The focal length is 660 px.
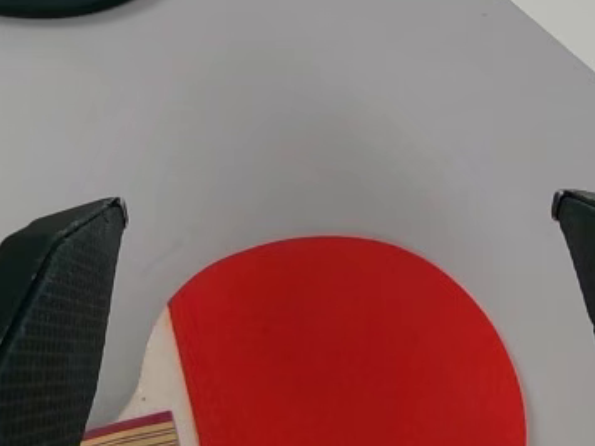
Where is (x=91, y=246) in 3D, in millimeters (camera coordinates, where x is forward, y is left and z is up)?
(88, 28, -3)

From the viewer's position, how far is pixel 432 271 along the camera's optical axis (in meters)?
0.298

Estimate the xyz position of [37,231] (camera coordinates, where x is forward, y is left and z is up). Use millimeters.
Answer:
(81, 32, -1)

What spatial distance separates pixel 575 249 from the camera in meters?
0.104

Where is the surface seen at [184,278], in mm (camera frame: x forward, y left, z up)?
(299, 51, -24)

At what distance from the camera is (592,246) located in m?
0.097

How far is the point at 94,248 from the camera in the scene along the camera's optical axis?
0.295 ft

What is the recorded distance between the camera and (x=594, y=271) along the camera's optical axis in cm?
9.7

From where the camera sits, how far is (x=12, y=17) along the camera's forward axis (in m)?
0.340

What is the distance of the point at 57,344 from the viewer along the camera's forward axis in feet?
0.247

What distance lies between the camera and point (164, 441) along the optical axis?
24.9 centimetres

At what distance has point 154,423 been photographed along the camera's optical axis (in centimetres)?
25.1
